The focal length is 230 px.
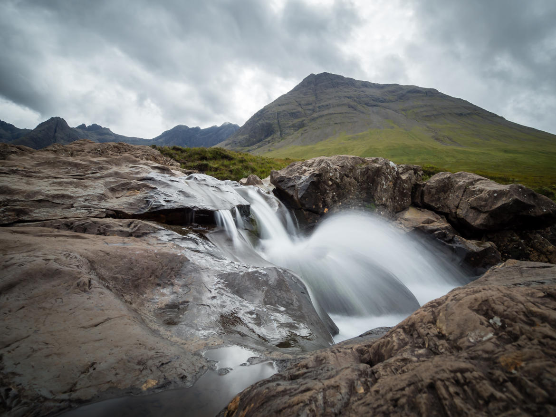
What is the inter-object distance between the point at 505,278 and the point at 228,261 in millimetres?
5580

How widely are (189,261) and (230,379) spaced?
9.95 ft

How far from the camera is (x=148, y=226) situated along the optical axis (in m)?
6.48

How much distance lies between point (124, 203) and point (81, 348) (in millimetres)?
5890

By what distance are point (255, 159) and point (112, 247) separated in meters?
23.2

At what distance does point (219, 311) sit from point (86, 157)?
11.1m

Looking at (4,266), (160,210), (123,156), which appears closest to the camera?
(4,266)

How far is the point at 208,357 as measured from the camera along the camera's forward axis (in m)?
3.21

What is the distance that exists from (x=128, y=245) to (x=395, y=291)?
319 inches

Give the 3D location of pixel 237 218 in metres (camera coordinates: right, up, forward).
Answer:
(-1.79, -0.42, 10.16)

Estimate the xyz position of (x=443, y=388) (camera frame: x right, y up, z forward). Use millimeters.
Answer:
(1131, -1231, 1584)

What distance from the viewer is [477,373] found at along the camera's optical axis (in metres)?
1.60

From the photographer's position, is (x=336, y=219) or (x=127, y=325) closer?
(x=127, y=325)

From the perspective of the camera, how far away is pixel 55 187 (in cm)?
725

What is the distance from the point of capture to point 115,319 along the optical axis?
310 cm

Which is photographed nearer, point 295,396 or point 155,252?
point 295,396

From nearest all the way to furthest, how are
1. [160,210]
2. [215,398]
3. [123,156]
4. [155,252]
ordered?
[215,398], [155,252], [160,210], [123,156]

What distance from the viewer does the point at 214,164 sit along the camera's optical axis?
22.8 metres

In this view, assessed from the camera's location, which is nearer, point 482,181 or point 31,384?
point 31,384

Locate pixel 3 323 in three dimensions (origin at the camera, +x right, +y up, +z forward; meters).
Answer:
(-3.09, -1.29, 2.60)

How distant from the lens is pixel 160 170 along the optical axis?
1171 cm

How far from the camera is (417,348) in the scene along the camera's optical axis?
2250 mm

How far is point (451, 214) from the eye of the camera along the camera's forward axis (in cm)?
1284
